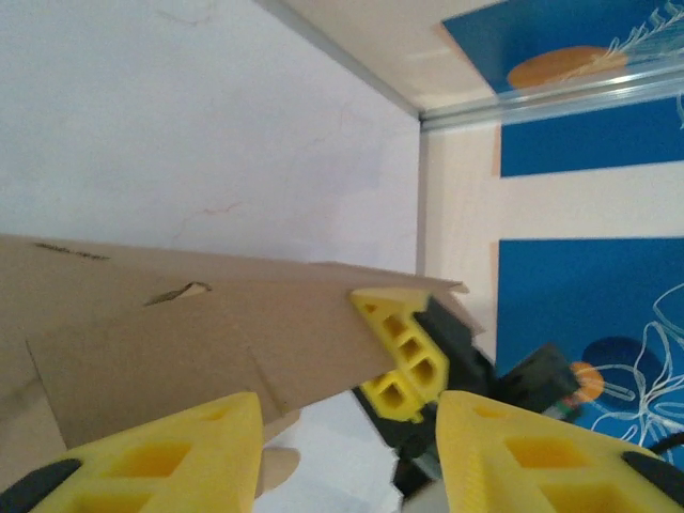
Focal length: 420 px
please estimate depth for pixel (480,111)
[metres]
0.757 m.

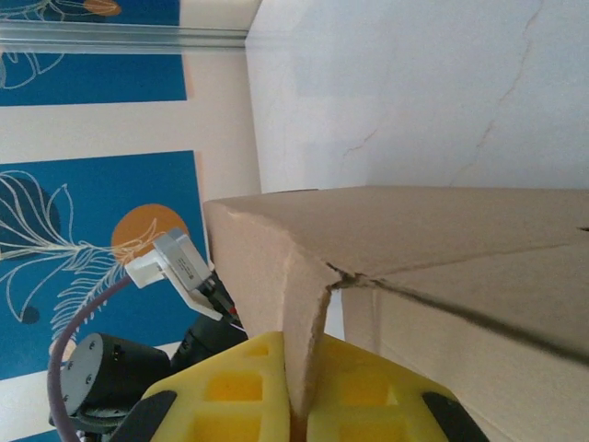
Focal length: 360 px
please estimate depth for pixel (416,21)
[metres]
0.258 m.

